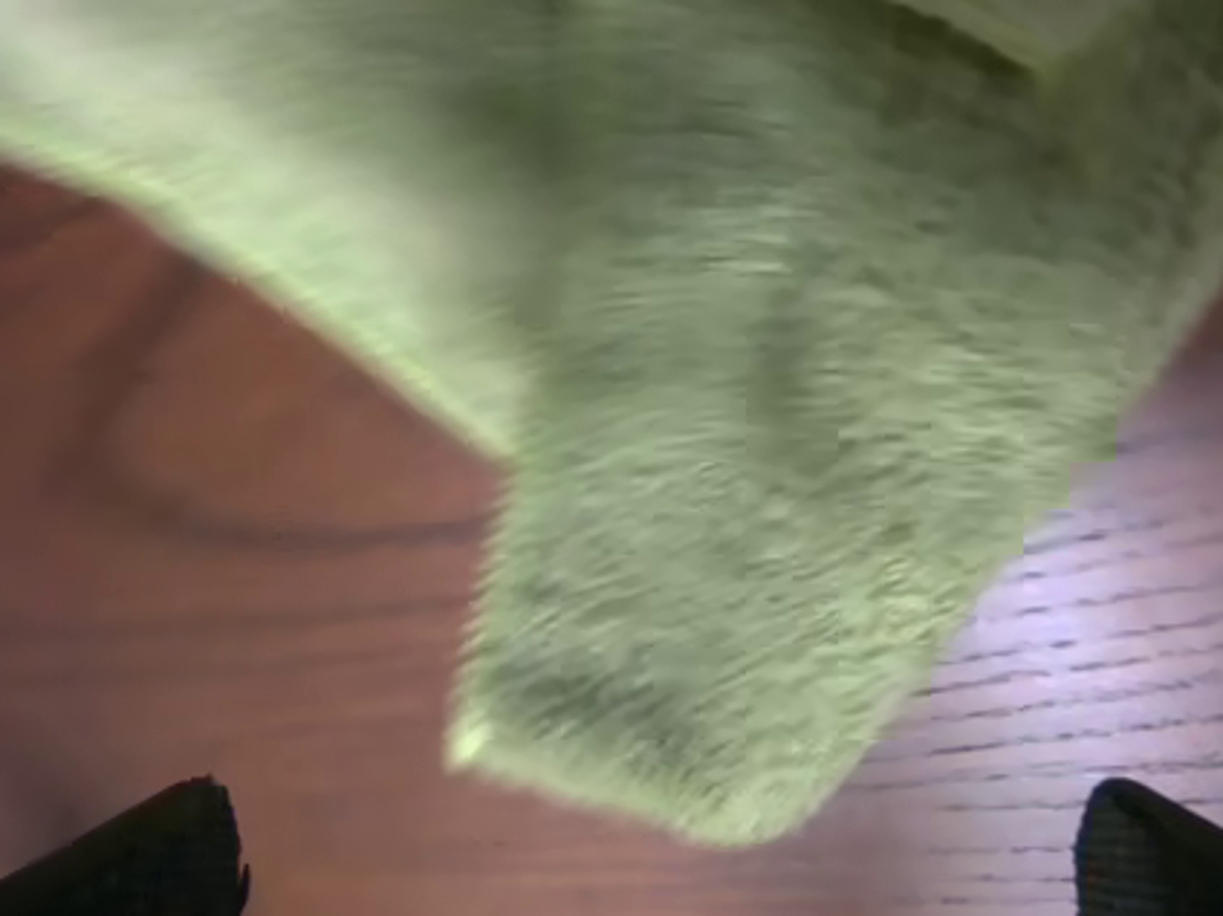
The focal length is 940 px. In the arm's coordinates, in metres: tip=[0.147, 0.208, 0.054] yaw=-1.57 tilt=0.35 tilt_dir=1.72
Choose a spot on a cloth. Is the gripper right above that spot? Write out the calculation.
Cloth: pixel (779, 258)
Going straight down, the gripper lands at: (766, 603)
Error right in the picture ≈ -0.003 m
Error up in the picture ≈ 0.048 m
Picture right, in the arm's axes = (cos(yaw), sin(yaw)) = (cos(-1.57), sin(-1.57)) = (0.001, -1.000)
Picture up, in the arm's axes = (-sin(yaw), cos(yaw)) = (1.000, 0.001)
Move = error right × picture right + error up × picture up = -0.003 × (0.001, -1.000) + 0.048 × (1.000, 0.001) = (0.048, 0.003) m
Goal = tip + move = (0.147, 0.208) + (0.048, 0.003) = (0.195, 0.211) m
Distance to move = √(0.048² + 0.003²) = 0.048 m
Lined up (within 0.02 m)? 0.048 ≥ 0.02, so no
